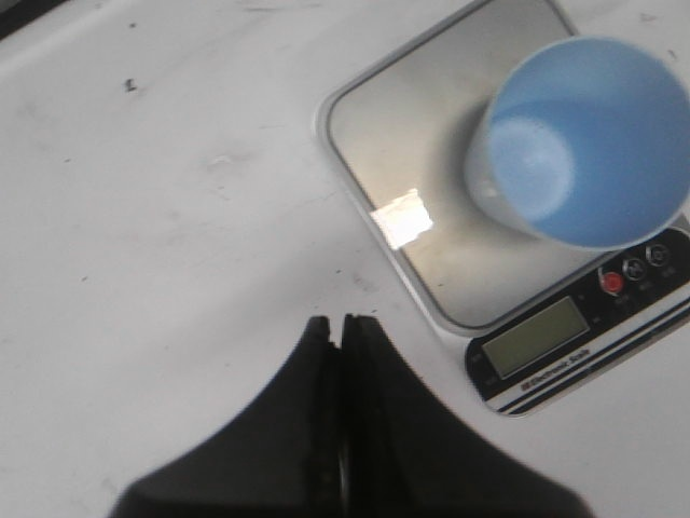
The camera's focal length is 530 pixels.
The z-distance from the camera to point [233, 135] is 30.6 centimetres.
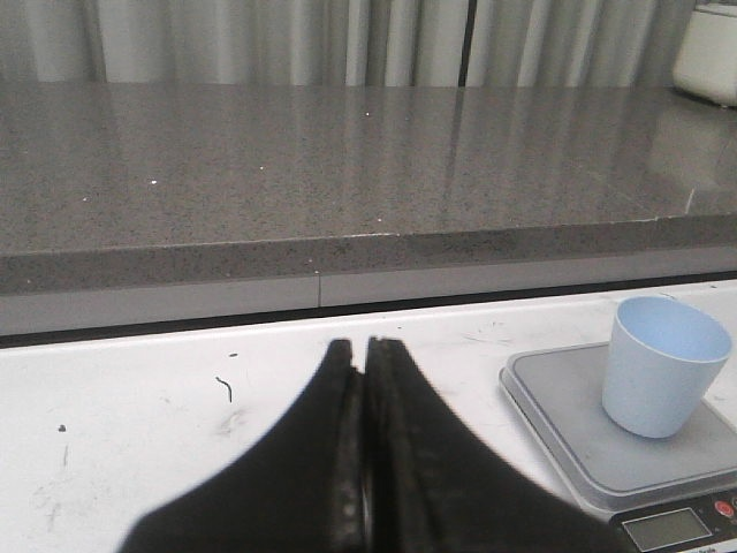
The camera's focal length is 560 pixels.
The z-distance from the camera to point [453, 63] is 113.8 centimetres.
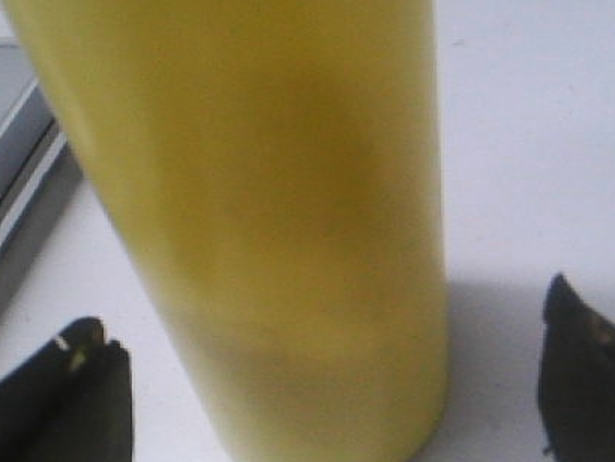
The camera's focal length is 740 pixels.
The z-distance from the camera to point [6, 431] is 8.3 centimetres.
